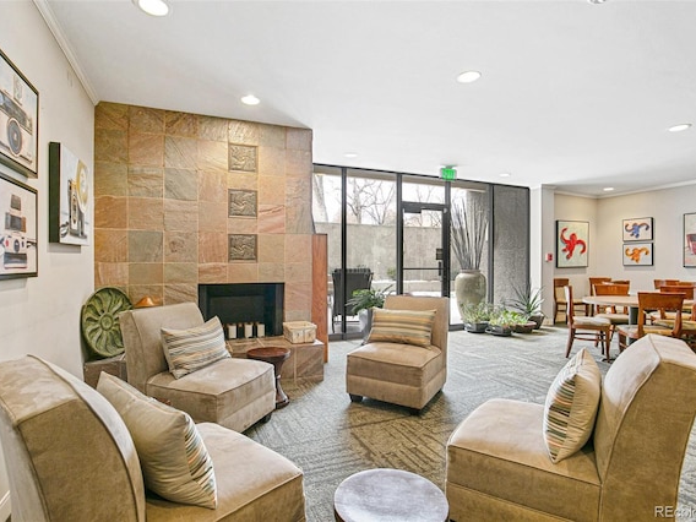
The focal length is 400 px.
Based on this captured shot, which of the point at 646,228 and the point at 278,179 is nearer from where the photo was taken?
the point at 278,179

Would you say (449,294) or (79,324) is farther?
(449,294)

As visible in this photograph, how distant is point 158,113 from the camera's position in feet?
12.3

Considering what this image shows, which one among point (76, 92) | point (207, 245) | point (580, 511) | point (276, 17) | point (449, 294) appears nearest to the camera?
point (580, 511)

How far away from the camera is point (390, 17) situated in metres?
2.31

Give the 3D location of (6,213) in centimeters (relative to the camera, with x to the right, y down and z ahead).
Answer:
(-152, -21, 176)

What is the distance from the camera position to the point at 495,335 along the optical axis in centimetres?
641

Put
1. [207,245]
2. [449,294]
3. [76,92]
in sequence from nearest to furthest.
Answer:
[76,92] → [207,245] → [449,294]

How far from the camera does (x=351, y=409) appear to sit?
10.4 feet

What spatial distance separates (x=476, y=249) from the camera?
7.17 meters

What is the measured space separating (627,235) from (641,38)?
623 centimetres

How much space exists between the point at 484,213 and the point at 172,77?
18.9 feet

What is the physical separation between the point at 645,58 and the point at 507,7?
4.12 feet

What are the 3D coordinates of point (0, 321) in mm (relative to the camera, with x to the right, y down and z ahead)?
(-1538, 268, 1742)

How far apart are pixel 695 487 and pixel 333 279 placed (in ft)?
14.4

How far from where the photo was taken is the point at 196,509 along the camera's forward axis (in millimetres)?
1263

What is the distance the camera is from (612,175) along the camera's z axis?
6.36 meters

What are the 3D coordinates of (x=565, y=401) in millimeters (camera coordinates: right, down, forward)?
(892, 577, 1655)

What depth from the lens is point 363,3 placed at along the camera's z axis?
2.18 meters

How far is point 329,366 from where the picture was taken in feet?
14.5

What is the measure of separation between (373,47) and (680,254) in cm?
707

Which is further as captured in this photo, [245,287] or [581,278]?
[581,278]

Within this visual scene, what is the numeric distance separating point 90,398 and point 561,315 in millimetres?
7985
